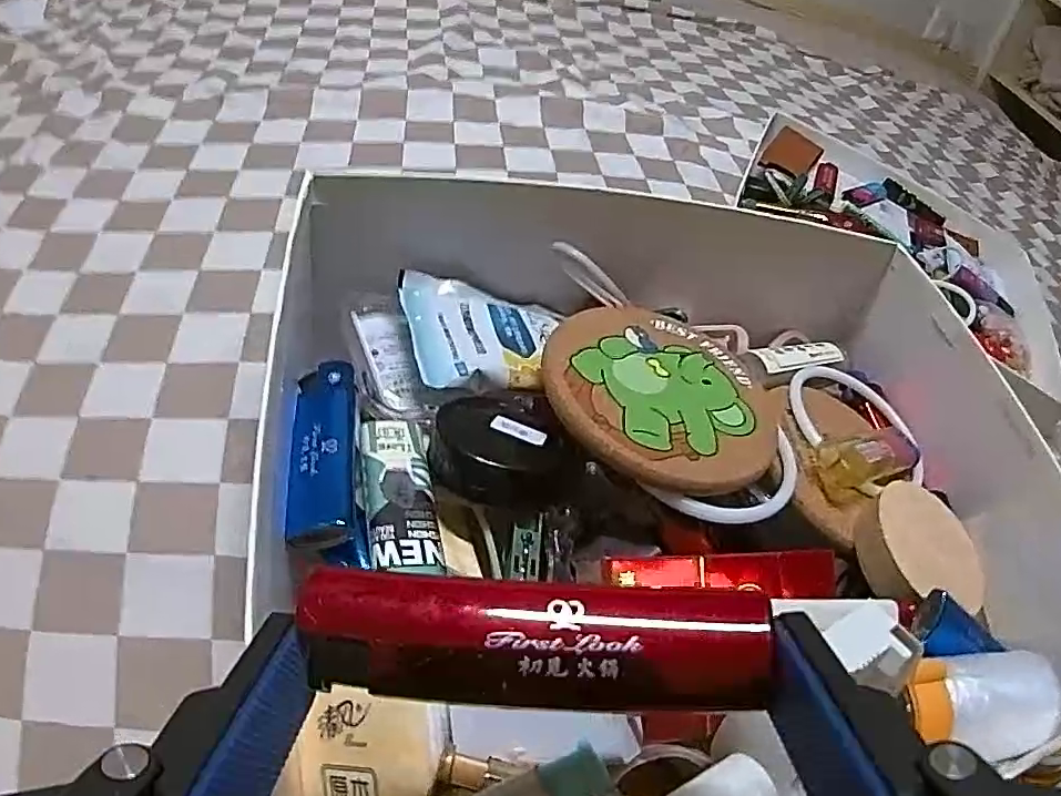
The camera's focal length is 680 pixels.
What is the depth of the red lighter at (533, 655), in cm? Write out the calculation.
True span: about 2.2 cm
Edge pixels: (530, 710), (537, 584)
Span in the image = sqrt((537 - 530)^2 + (710 - 584)^2) = 126 px
Depth = focal length * true span / span in the image = 680 * 2.2 / 126 = 11.9 cm
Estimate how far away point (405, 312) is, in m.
0.270
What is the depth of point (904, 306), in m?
0.324
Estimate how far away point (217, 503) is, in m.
0.272
